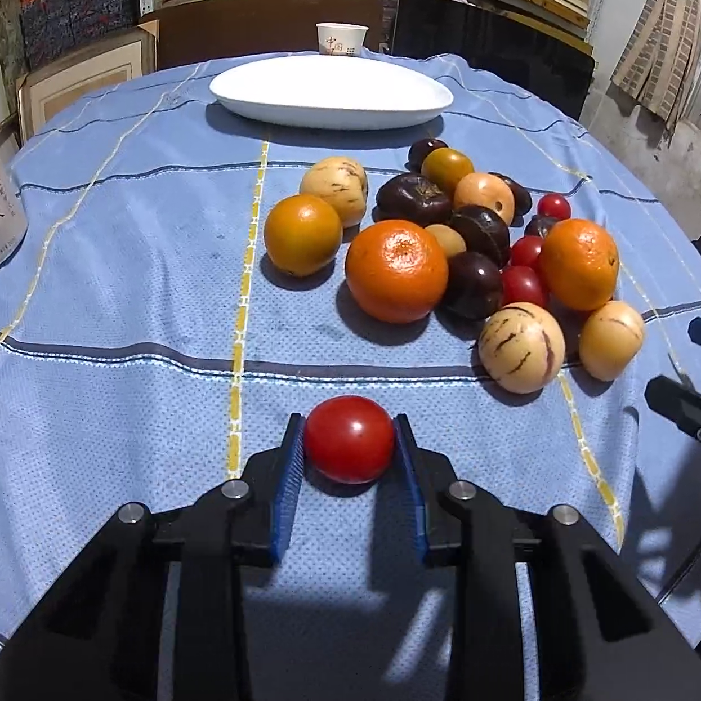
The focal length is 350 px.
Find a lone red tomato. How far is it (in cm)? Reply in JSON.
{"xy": [350, 440], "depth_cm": 10.3}
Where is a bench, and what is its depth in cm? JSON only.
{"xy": [99, 318], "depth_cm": 14.6}
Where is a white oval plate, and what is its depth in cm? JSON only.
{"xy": [330, 96], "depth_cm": 31.8}
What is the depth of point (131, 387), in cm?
12.8
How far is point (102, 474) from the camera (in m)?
0.107
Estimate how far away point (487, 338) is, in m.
0.143
